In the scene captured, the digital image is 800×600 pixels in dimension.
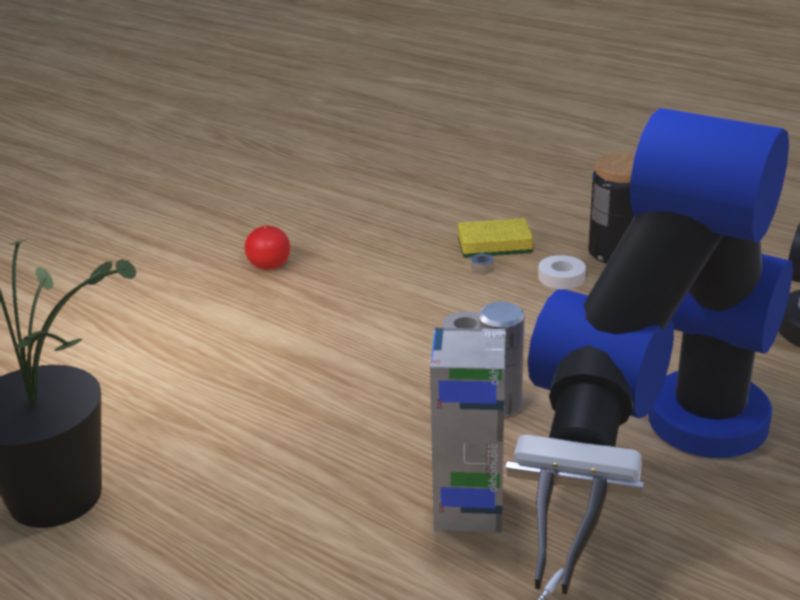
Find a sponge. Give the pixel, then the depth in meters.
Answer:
(495, 237), 1.620 meters

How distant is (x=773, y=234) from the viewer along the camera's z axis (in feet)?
5.432

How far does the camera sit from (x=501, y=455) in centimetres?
105.4

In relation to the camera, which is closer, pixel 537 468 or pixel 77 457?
pixel 537 468

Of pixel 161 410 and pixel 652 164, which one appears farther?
pixel 161 410

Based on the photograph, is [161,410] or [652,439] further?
[161,410]

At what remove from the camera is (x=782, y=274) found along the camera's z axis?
111.3 centimetres

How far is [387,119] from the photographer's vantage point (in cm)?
213.7

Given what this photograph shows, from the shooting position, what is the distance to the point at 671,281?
0.990 metres

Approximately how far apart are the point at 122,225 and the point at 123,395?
0.497 metres

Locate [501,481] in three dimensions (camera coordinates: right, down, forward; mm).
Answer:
(102, 182, 1071)

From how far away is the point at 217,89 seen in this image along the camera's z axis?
2.327 meters

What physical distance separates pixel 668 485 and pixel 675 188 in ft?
1.213

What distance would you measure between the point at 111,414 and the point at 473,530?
0.484m

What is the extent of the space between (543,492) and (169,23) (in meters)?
2.175

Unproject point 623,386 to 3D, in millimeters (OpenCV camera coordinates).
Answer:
(209, 81, 1001)

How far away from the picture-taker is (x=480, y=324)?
1226 millimetres

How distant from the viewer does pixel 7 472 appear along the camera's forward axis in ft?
3.549
